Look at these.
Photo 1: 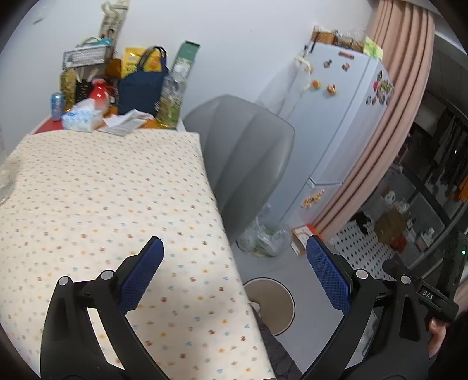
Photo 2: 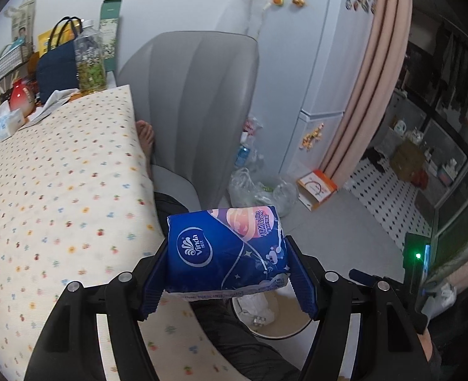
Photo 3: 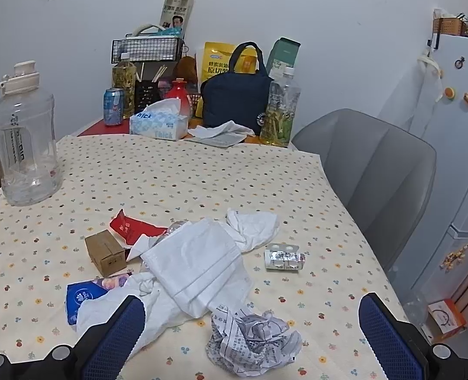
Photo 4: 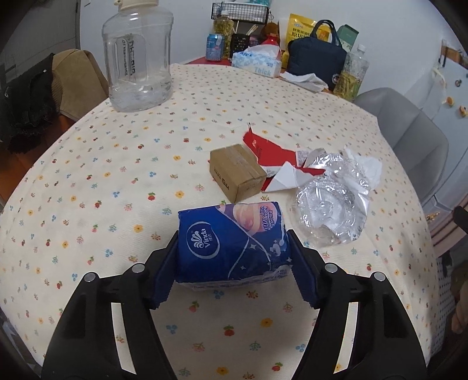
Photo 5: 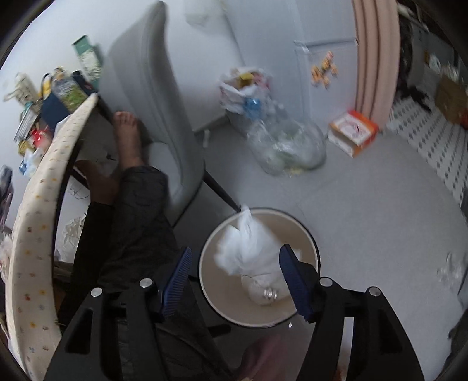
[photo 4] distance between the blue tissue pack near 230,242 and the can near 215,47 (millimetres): 674
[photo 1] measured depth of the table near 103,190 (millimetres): 300
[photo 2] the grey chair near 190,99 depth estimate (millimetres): 481
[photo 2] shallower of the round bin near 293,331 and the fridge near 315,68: round bin
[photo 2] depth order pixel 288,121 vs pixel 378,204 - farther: pixel 378,204
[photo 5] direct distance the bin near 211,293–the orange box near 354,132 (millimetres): 978
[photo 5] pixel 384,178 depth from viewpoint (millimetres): 689
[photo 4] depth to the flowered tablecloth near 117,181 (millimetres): 154
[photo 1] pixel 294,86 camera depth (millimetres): 1021
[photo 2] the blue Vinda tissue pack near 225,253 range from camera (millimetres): 93
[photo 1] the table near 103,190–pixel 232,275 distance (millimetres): 303
